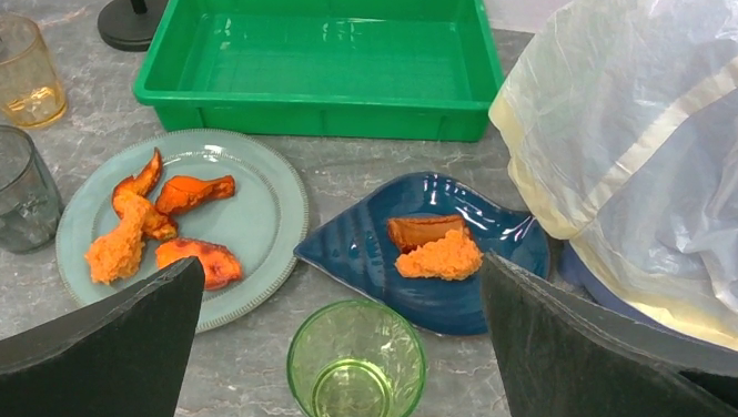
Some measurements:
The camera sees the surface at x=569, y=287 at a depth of 431 mm.
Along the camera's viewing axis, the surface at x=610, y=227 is 312 mm out.
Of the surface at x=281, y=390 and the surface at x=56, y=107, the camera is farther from the surface at x=56, y=107.
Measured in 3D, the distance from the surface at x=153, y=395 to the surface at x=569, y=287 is 394 mm.
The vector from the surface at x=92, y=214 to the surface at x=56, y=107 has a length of 164 mm.
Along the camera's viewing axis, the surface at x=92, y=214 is 419 mm out.
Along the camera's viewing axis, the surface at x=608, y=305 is 391 mm out.
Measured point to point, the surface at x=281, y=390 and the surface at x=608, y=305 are 266 mm apart.
